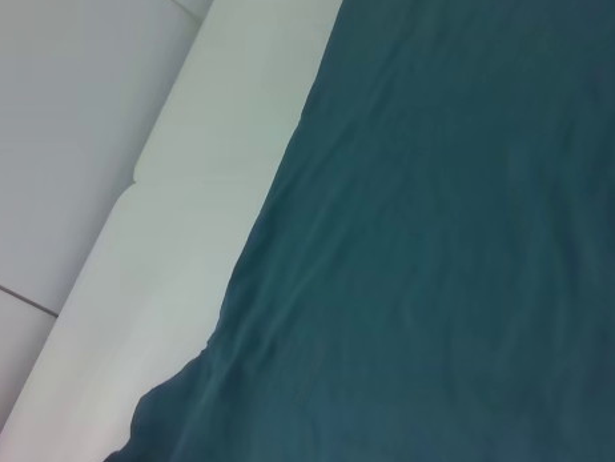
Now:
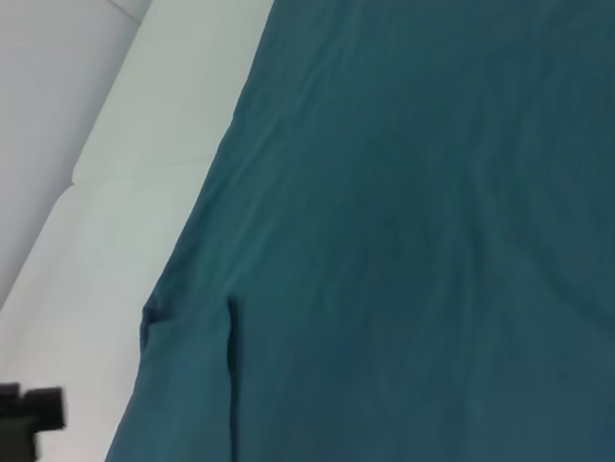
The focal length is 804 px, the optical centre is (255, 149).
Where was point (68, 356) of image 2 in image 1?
[132, 355]
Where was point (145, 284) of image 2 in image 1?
[211, 285]
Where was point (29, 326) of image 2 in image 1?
[93, 324]
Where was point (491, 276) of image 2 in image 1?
[587, 288]
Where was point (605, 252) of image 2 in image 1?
out of view
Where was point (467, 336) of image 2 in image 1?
[562, 350]
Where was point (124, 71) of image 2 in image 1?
[186, 70]
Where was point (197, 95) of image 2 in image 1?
[262, 95]
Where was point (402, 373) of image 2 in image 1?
[490, 387]
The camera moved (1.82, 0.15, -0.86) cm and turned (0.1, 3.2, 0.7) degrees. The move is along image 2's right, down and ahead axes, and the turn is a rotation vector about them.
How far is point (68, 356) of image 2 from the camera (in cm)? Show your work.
Match in image 1: (132, 355)
Lens distortion: small
Without the rotation = (132, 355) rotated by (-0.1, -3.2, -0.7) degrees = (88, 360)
Disparity in x = 88 − 68 = 20 px
Pixels from centre = 88 − 255 = -167 px
Depth = (focal length × move right − pixels from centre × move ahead) / disparity = (804 × 1.82 − (-167) × (-0.86)) / 20 = (1463.28 − 143.62) / 20 = 1319.66 / 20 = 66.0 cm
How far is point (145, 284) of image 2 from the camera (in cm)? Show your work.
Match in image 1: (211, 285)
Lens distortion: small
Without the rotation = (211, 285) rotated by (-0.1, -3.2, -0.7) degrees = (167, 288)
Disparity in x = 167 − 145 = 22 px
Pixels from centre = 167 − 255 = -88 px
Depth = (focal length × move right − pixels from centre × move ahead) / disparity = (804 × 1.82 − (-88) × (-0.86)) / 22 = (1463.28 − 75.68) / 22 = 1387.6 / 22 = 63.1 cm
